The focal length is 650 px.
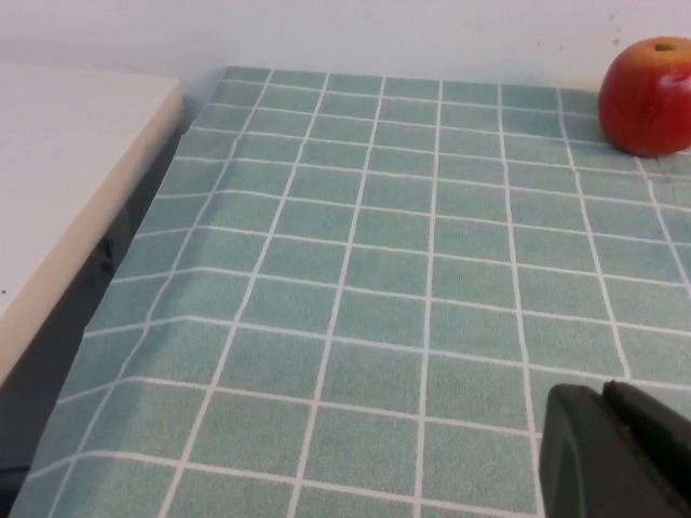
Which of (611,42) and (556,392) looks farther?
(611,42)

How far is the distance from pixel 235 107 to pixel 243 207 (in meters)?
0.151

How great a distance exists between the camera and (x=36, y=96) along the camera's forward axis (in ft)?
1.820

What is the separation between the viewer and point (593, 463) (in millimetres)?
87

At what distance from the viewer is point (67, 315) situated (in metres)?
0.432

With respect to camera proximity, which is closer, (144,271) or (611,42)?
(144,271)

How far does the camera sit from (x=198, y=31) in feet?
1.990

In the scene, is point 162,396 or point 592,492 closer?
point 592,492

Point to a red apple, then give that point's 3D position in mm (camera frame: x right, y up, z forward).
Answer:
(650,97), at (219, 122, 480)

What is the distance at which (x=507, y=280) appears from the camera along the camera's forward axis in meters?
0.394

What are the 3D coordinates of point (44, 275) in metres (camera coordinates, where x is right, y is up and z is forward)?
(-0.179, -0.006, 0.391)

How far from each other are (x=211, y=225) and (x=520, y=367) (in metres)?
0.213

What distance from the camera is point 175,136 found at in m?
0.621

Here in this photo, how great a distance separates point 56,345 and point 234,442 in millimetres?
192

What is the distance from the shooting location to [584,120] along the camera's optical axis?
1.835 ft

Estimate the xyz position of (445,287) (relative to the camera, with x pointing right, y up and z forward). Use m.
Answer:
(0.058, -0.013, 0.387)

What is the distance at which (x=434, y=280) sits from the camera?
392 millimetres

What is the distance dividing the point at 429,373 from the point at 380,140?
24.3cm
